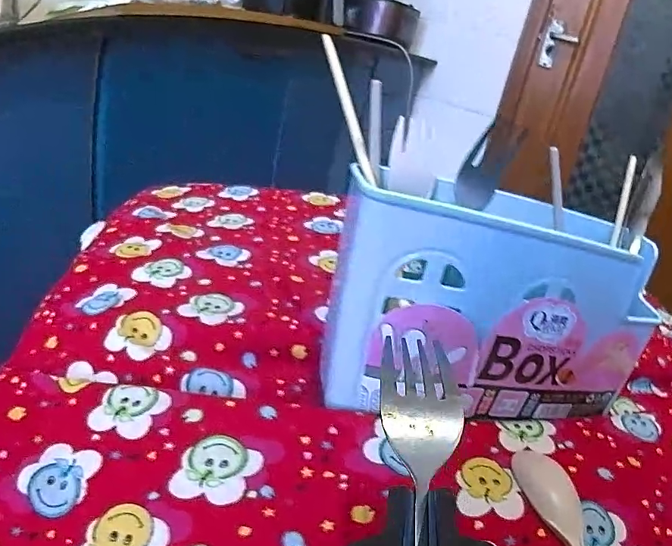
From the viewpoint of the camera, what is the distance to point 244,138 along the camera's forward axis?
2.989 ft

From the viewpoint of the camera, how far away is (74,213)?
61.7 centimetres

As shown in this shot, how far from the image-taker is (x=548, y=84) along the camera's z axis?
134.4 centimetres

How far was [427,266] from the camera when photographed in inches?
7.82

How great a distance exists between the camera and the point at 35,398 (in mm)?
199

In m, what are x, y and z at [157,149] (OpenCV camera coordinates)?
(-0.297, -0.214, 0.722)

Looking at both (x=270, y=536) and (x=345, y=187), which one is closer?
(x=270, y=536)

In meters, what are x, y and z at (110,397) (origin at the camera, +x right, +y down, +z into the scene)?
(-0.114, 0.054, 0.208)

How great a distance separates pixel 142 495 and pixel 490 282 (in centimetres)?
17.5

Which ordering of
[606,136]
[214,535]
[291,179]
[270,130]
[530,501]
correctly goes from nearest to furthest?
1. [214,535]
2. [530,501]
3. [270,130]
4. [291,179]
5. [606,136]

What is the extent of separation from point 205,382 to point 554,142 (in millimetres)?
1481

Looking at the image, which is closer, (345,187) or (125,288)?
(125,288)

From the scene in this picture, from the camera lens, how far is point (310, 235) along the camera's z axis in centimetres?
41.0

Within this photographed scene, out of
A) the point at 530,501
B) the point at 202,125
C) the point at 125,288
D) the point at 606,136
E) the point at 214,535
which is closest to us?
the point at 214,535

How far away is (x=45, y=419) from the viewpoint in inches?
7.41

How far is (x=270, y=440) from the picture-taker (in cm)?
20.0

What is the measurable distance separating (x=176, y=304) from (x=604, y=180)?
1484 mm

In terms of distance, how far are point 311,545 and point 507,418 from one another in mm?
138

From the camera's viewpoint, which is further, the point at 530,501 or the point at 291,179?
the point at 291,179

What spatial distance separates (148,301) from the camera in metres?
0.284

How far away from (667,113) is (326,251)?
1412 mm

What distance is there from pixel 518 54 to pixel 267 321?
1.460 meters

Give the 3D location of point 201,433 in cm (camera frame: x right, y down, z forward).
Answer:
(-6.3, 6.9, 19.8)
